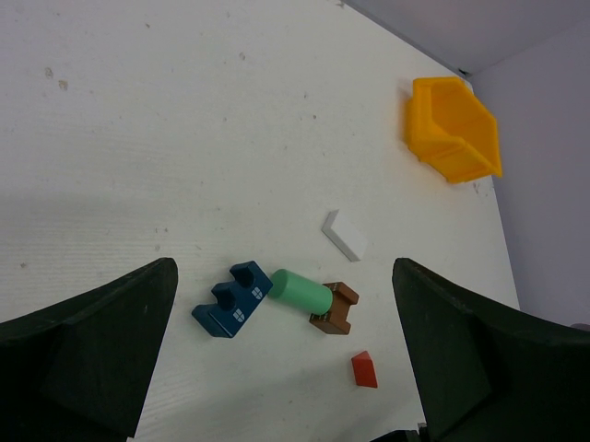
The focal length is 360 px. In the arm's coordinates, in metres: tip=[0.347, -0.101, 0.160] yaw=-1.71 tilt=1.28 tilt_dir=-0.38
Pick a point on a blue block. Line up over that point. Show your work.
Blue block: pixel (238, 296)
Going straight down, the gripper lands at: (152, 315)
Gap right in the picture ≈ 0.055 m
Gap up in the picture ≈ 0.016 m
Picture right, in the arm's axes = (cos(yaw), sin(yaw)) = (cos(-1.71), sin(-1.71)) = (-0.139, -0.990)
Picture up, in the arm's axes = (-sin(yaw), cos(yaw)) = (0.990, -0.139)
Move = gap right · picture right + gap up · picture up = 0.055 · (-0.139, -0.990) + 0.016 · (0.990, -0.139) = (0.008, -0.057) m
Goal = tip + move = (0.347, -0.101) + (0.008, -0.057) = (0.355, -0.158) m
Distance to move = √(0.008² + (-0.057)²) = 0.058 m
Lined up before moving (within 0.02 m)? 0.058 ≥ 0.02, so no
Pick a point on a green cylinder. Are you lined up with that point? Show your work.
Green cylinder: pixel (291, 289)
Going straight down, the gripper lands at: (152, 315)
Gap right in the picture ≈ 0.111 m
Gap up in the picture ≈ 0.029 m
Picture right, in the arm's axes = (cos(yaw), sin(yaw)) = (cos(-1.71), sin(-1.71)) = (-0.139, -0.990)
Picture up, in the arm's axes = (-sin(yaw), cos(yaw)) = (0.990, -0.139)
Move = gap right · picture right + gap up · picture up = 0.111 · (-0.139, -0.990) + 0.029 · (0.990, -0.139) = (0.013, -0.114) m
Goal = tip + move = (0.347, -0.101) + (0.013, -0.114) = (0.360, -0.215) m
Distance to move = √(0.013² + (-0.114)²) = 0.115 m
Lined up (within 0.02 m)? 0.115 ≥ 0.02, so no
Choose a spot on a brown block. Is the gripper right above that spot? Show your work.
Brown block: pixel (333, 322)
Going straight down, the gripper lands at: (152, 315)
Gap right in the picture ≈ 0.163 m
Gap up in the picture ≈ 0.003 m
Picture right, in the arm's axes = (cos(yaw), sin(yaw)) = (cos(-1.71), sin(-1.71)) = (-0.139, -0.990)
Picture up, in the arm's axes = (-sin(yaw), cos(yaw)) = (0.990, -0.139)
Move = gap right · picture right + gap up · picture up = 0.163 · (-0.139, -0.990) + 0.003 · (0.990, -0.139) = (-0.020, -0.162) m
Goal = tip + move = (0.347, -0.101) + (-0.020, -0.162) = (0.327, -0.263) m
Distance to move = √((-0.020)² + (-0.162)²) = 0.163 m
Lined up (within 0.02 m)? 0.163 ≥ 0.02, so no
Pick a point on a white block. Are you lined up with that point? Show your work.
White block: pixel (338, 229)
Going straight down, the gripper lands at: (152, 315)
Gap right in the picture ≈ 0.186 m
Gap up in the picture ≈ 0.106 m
Picture right, in the arm's axes = (cos(yaw), sin(yaw)) = (cos(-1.71), sin(-1.71)) = (-0.139, -0.990)
Picture up, in the arm's axes = (-sin(yaw), cos(yaw)) = (0.990, -0.139)
Move = gap right · picture right + gap up · picture up = 0.186 · (-0.139, -0.990) + 0.106 · (0.990, -0.139) = (0.079, -0.199) m
Goal = tip + move = (0.347, -0.101) + (0.079, -0.199) = (0.426, -0.300) m
Distance to move = √(0.079² + (-0.199)²) = 0.214 m
Lined up (within 0.02 m)? 0.214 ≥ 0.02, so no
